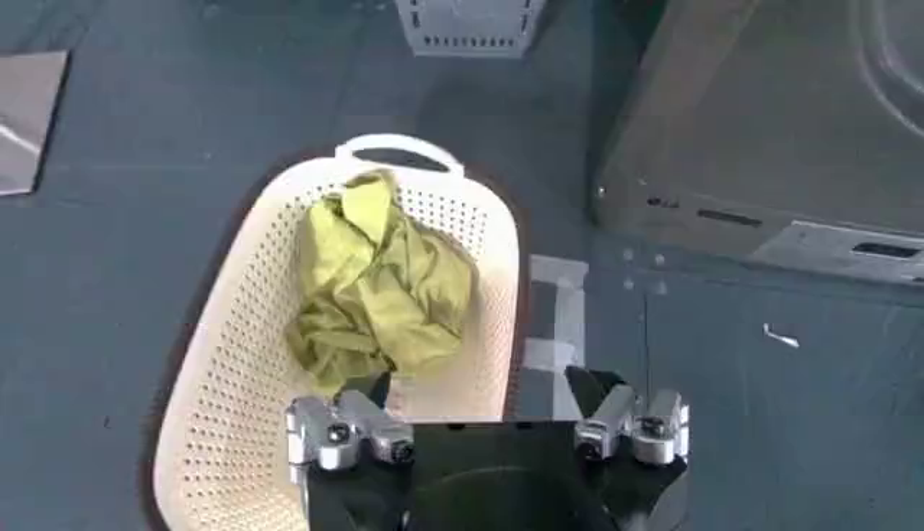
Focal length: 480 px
What is the depth value of the yellow-green cloth, in mm? 529 millimetres
Quick check: width of the yellow-green cloth, in mm? 219 millimetres
What depth would a depth sensor at the camera report for the grey basket at (454, 28), in mm? 759 millimetres
For this image, determine the depth of the cream laundry basket at (233, 497). In mm, please. 437 millimetres
